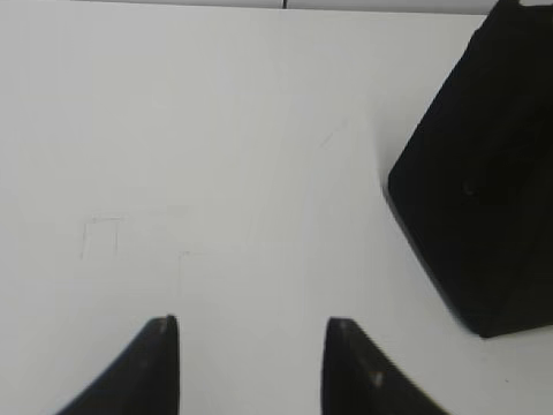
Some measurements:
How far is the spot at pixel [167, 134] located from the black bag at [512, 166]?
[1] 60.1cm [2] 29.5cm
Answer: [2] 29.5cm
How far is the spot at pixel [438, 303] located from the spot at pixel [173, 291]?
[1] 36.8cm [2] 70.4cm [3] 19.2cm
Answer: [3] 19.2cm
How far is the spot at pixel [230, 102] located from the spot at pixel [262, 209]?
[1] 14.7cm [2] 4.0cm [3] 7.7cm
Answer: [1] 14.7cm
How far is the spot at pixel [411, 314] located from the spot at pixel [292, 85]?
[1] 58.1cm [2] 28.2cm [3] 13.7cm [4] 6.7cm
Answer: [2] 28.2cm
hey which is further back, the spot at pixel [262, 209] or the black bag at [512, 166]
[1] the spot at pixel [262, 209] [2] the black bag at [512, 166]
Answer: [1] the spot at pixel [262, 209]
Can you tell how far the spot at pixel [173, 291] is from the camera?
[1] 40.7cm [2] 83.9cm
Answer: [1] 40.7cm
